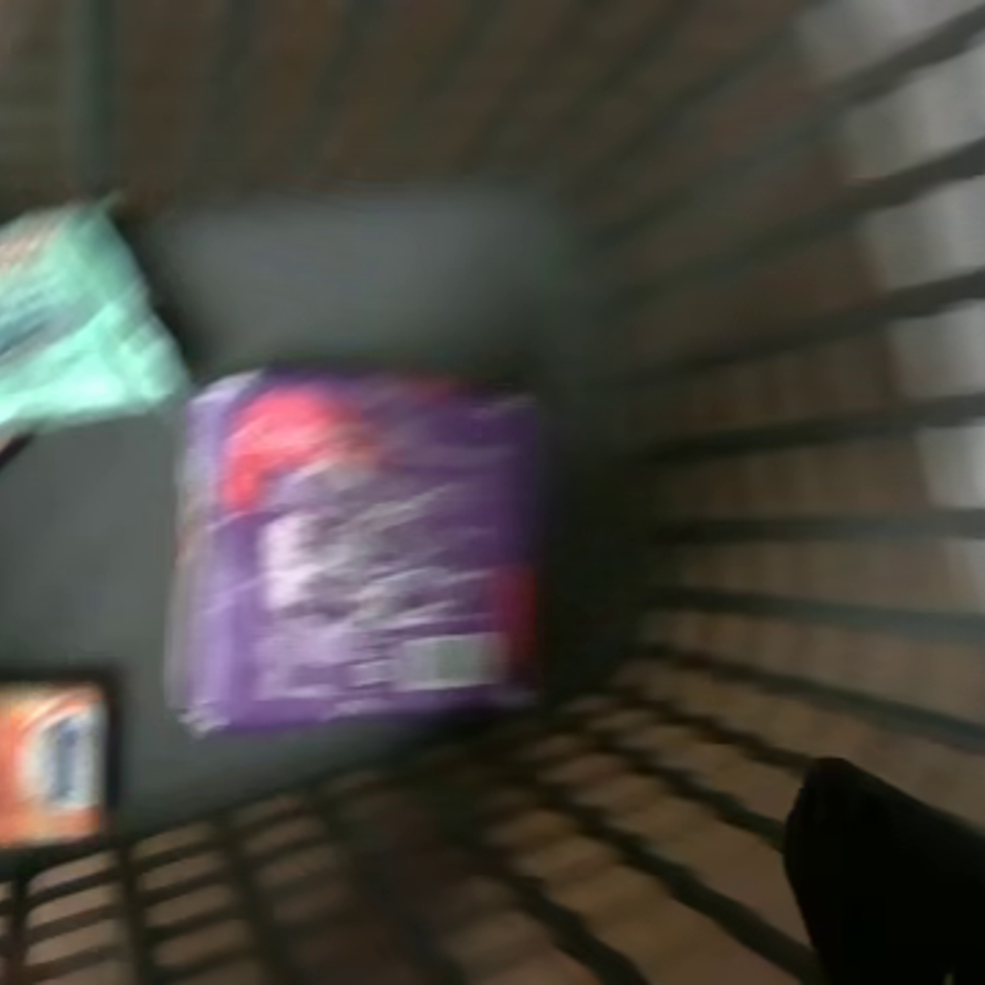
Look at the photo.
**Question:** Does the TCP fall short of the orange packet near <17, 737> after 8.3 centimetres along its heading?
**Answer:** yes

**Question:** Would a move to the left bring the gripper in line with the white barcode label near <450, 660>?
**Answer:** no

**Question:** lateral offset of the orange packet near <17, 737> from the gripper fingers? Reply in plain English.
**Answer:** 12.1 centimetres left or so.

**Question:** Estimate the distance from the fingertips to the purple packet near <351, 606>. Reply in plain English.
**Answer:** 21.6 centimetres from the fingertips.

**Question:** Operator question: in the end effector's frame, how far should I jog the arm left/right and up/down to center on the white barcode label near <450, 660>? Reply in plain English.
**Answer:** To center the white barcode label near <450, 660> on the tool axis, the gripper moves 3.0 centimetres right and 12.4 centimetres down.

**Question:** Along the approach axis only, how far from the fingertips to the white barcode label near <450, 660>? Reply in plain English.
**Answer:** The white barcode label near <450, 660> is 19.3 centimetres ahead.

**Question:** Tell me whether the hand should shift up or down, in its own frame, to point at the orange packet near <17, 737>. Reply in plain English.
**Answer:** For pointing at the orange packet near <17, 737>, the required vertical shift in the tool frame is down.

